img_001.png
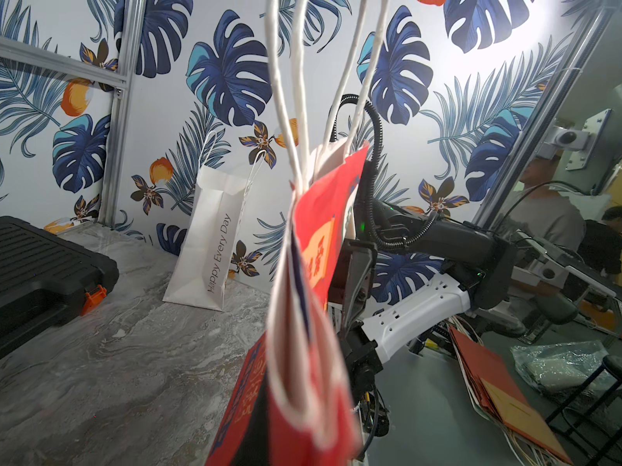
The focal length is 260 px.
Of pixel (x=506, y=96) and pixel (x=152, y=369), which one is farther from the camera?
It's pixel (x=506, y=96).
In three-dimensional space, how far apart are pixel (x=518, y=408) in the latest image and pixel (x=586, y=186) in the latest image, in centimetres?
~50.6 cm
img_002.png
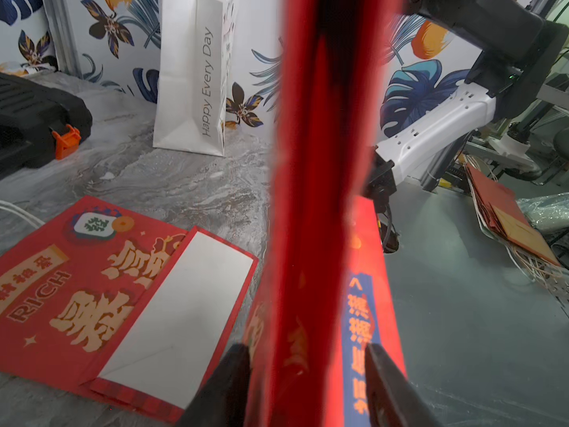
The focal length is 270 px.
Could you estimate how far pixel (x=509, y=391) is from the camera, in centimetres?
Estimated at 35.0 cm.
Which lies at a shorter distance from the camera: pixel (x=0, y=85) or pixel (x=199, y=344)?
Pixel (x=199, y=344) is the nearer one.
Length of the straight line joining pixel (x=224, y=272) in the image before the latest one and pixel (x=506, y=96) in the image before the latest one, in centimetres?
Estimated: 76.8 cm.
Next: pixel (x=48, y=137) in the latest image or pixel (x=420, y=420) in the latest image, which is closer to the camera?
It's pixel (x=420, y=420) in the latest image.
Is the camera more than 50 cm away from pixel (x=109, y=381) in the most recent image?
no
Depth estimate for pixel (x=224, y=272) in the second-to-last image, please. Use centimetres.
It's about 59.4 cm away.
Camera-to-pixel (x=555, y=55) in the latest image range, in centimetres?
Approximately 33.8 cm.
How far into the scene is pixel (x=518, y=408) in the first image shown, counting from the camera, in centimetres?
Close to 69.9 cm.
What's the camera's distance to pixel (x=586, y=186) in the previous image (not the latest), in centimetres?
Its depth is about 56.1 cm.
